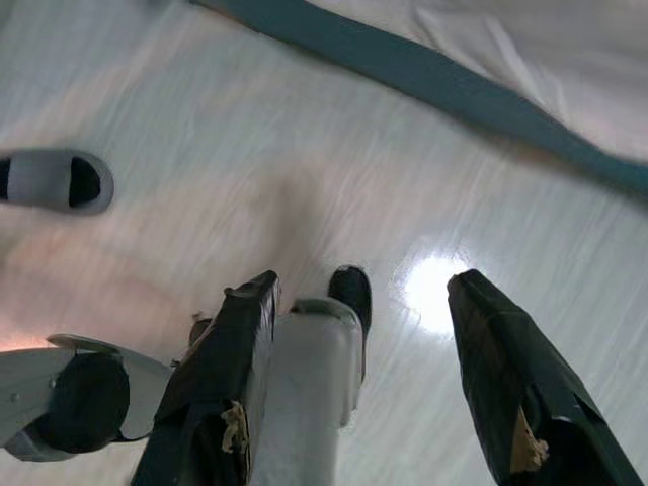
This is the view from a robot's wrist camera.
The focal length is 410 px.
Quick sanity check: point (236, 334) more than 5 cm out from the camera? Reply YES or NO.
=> YES
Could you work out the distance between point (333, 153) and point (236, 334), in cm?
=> 60.6
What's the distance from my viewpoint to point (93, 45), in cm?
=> 72.3
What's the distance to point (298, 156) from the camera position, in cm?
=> 66.7
